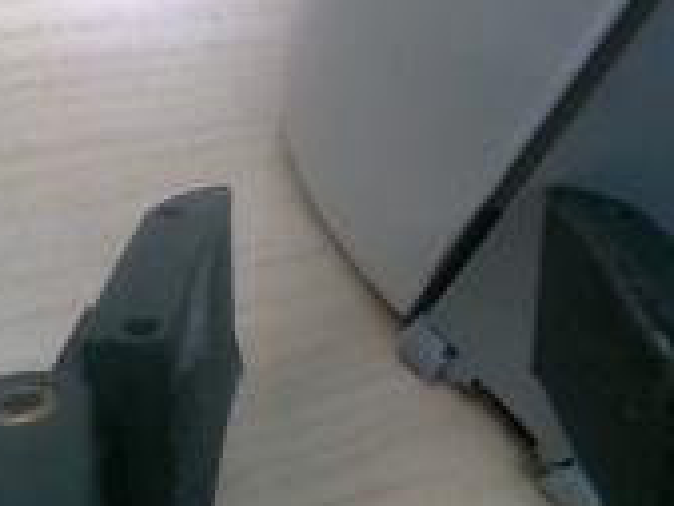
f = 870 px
Comparing how far point [532, 105] and point [329, 436] are from the camera, the nearer is point [532, 105].
Of point [89, 328] and point [321, 49], the one nearer the lens is point [89, 328].
The camera sees point [576, 109] at a depth of 8.6 cm.
Along the camera's viewing axis, point [221, 324] is 9.5 cm out.
The actual distance between point [532, 105] and point [576, 109] is close to 0.5 cm.
